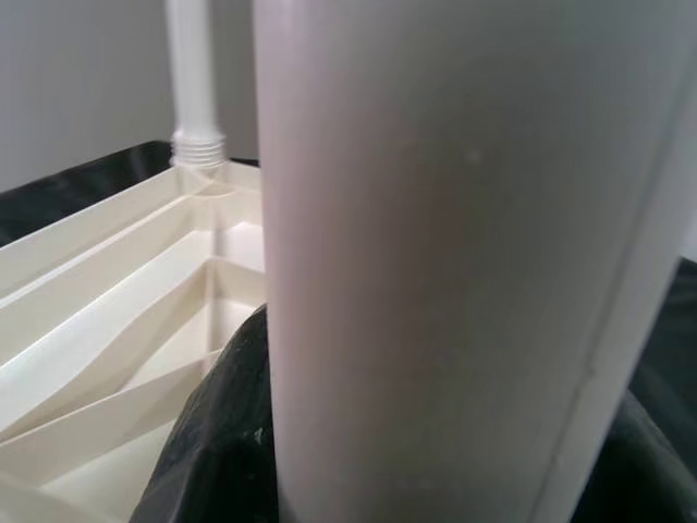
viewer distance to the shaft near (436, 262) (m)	0.048
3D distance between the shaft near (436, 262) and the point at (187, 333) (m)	0.236
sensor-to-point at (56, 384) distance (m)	0.209
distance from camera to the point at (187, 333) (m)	0.256
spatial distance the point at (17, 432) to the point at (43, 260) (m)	0.129
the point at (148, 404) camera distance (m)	0.207
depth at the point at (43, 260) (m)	0.278
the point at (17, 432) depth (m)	0.185
